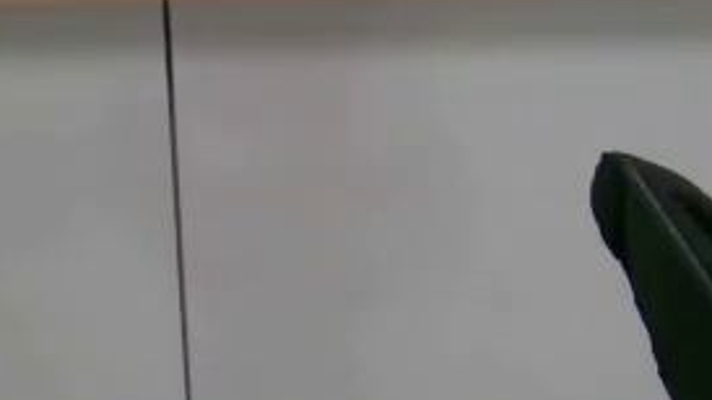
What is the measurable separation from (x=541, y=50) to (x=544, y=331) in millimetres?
155

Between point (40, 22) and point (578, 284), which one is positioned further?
point (578, 284)

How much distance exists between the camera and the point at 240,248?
360 mm

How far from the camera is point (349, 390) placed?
1.414ft

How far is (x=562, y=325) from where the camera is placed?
0.423m

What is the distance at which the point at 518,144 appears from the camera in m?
0.349

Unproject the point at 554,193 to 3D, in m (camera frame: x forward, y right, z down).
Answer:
(0.369, 0.080, -0.003)

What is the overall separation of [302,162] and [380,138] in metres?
0.032

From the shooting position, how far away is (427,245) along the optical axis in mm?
376

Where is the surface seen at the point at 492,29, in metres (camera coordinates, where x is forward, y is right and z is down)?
(0.315, 0.047, -0.061)

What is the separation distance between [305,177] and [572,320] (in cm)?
15.9

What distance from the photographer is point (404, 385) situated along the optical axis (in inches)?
17.08

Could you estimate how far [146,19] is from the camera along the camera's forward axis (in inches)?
11.30

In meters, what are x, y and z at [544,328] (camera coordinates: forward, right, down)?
(0.422, 0.087, 0.061)

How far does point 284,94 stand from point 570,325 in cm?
19.3

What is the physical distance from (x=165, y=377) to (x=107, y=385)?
2.9 centimetres

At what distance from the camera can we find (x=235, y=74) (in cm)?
30.7

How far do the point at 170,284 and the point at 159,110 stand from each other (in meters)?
0.090

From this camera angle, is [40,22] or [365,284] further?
[365,284]

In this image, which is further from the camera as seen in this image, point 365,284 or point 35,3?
point 365,284

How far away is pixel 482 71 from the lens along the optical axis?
0.325 m
